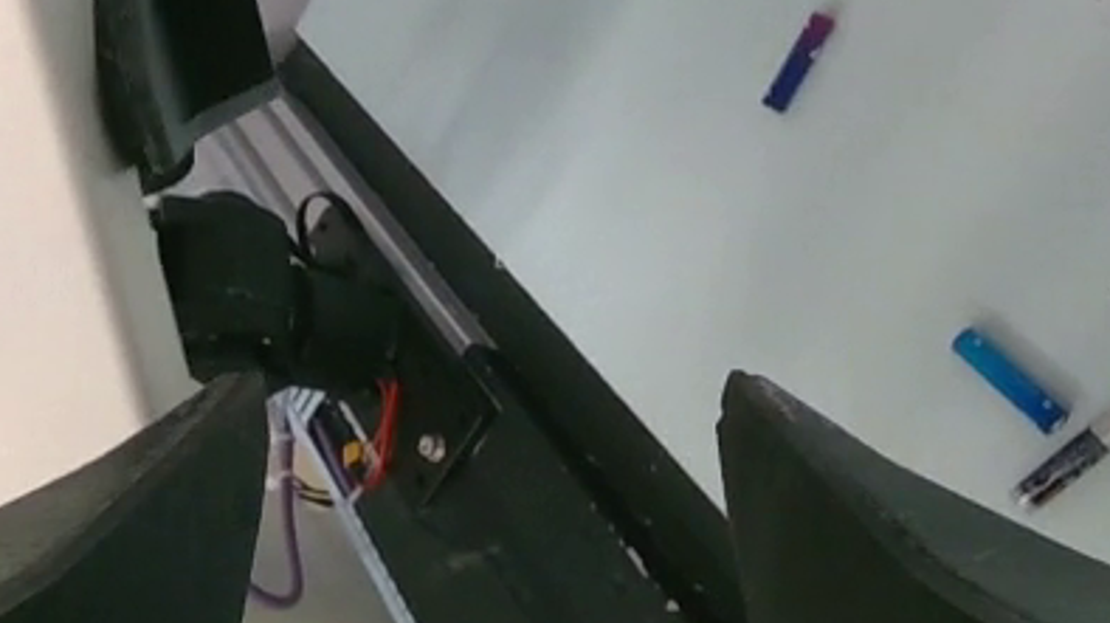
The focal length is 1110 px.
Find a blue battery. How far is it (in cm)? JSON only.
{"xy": [973, 348], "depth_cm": 37.4}
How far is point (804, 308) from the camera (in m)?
0.432
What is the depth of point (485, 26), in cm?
61.8
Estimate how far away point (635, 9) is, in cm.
53.5
